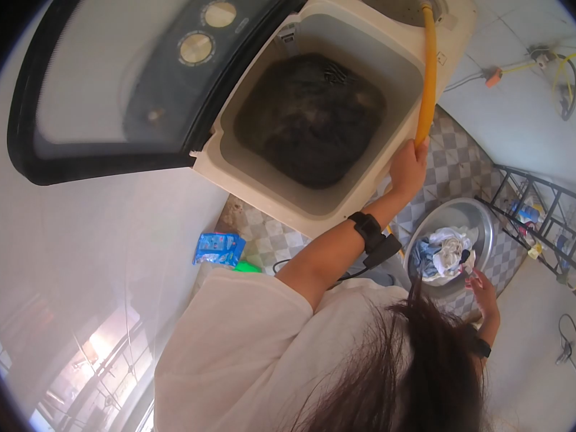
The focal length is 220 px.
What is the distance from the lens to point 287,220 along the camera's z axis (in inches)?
17.71

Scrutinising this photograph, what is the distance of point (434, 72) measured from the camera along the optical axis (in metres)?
0.291

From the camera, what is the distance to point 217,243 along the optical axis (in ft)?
4.379

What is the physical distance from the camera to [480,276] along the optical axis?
38.9 cm

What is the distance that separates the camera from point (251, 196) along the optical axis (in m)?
0.437

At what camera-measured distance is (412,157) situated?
34.8 cm

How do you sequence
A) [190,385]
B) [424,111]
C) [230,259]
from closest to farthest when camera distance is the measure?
[190,385]
[424,111]
[230,259]

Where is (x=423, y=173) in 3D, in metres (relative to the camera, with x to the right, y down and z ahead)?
(0.244, -0.079, 0.342)

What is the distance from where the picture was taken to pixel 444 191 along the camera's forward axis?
46.69 inches

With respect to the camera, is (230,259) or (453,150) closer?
(453,150)

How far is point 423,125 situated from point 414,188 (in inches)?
5.02

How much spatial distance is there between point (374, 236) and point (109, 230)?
634 mm

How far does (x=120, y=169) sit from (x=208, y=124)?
214 mm

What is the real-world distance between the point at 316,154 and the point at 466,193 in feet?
3.900

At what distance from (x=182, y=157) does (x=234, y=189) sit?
13.2 cm

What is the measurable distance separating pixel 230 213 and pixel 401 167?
1207 millimetres

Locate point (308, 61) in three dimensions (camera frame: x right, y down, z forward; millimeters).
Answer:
(65, -560, 659)

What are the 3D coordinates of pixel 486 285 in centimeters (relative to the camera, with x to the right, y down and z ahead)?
(47.0, 16.3, 34.8)

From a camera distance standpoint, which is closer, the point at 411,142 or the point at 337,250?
the point at 337,250

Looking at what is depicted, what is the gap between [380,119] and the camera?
26.40 inches

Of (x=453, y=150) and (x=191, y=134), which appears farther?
(x=453, y=150)

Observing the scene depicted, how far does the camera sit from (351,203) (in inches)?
16.96

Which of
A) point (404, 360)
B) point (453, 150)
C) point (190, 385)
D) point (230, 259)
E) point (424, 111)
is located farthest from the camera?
point (230, 259)
